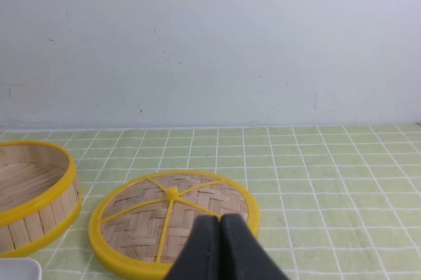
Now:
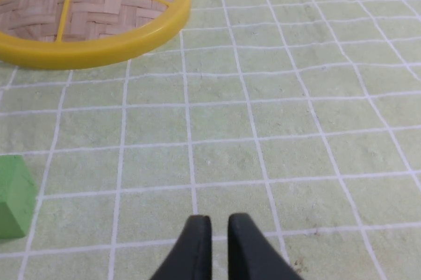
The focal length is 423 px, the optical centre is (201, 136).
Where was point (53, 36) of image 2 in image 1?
[154, 257]
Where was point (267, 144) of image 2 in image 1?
out of view
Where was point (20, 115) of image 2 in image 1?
out of view
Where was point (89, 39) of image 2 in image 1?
hidden
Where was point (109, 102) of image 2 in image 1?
out of view
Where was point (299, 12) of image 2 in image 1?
[351, 236]
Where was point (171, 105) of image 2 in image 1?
out of view
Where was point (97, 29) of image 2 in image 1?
hidden
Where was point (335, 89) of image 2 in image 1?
out of view
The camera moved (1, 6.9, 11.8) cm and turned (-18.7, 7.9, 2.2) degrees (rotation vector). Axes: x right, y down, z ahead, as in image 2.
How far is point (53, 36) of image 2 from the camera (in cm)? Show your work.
Match in image 1: (154, 257)
Lens distortion: small
Corrected for the turn = (154, 257) rotated by (18.7, -7.9, -2.2) degrees = (98, 120)
Parallax in y = 120 - 36 = 84 px
Pixels from centre = 120 - 136 = -16 px
Depth = (focal length * move down - pixels from centre * move ahead) / parallax = (423 * 6.9 - (-16) * 11.8) / 84 = (2918.7 - (-188.8)) / 84 = 3107.5 / 84 = 37.0 cm
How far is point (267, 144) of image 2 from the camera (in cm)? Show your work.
Match in image 1: out of view, so can't triangulate
Depth by eye ≈ 30.1 cm
